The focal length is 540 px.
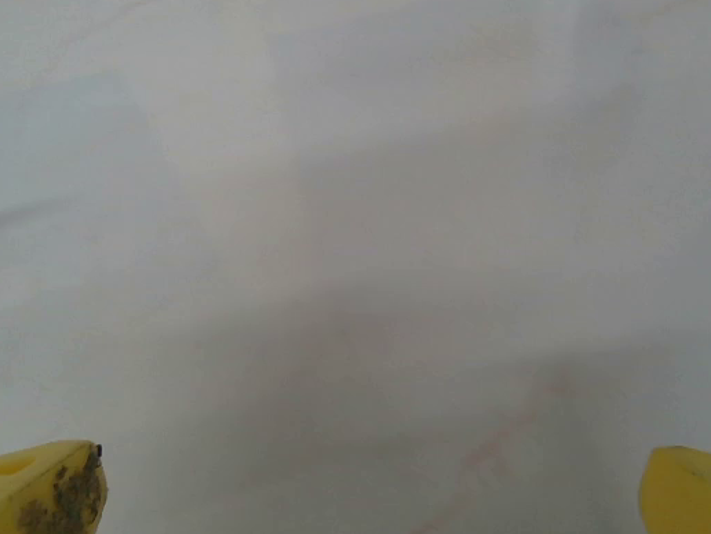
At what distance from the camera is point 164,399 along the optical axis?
0.529ft

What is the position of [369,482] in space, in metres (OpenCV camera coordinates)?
(0.004, 0.056, 0.141)

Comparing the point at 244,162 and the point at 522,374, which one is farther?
the point at 244,162

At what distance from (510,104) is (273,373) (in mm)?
140

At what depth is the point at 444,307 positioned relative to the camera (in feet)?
0.544

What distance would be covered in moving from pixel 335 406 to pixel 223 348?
41 mm

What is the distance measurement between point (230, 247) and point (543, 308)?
0.105m

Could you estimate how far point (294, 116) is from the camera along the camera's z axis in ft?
0.720

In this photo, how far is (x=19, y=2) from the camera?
288 mm

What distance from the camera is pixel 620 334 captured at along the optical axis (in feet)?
0.512

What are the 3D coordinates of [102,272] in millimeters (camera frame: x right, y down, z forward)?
(-88, 2, 189)

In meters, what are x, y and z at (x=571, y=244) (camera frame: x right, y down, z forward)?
(0.071, -0.007, 0.176)

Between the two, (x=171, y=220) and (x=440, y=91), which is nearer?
(x=171, y=220)

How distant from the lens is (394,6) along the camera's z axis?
10.13 inches

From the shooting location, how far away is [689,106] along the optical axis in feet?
0.677

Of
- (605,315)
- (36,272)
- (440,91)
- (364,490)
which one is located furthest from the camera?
(440,91)

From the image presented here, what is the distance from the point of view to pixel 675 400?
14.4 cm

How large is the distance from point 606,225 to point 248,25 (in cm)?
18.6

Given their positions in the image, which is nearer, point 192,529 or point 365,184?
point 192,529

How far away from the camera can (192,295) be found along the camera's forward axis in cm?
18.0

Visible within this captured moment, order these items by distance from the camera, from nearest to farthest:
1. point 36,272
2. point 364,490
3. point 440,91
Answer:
1. point 364,490
2. point 36,272
3. point 440,91

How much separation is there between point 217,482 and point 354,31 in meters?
0.199

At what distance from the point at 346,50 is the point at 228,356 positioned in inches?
5.86
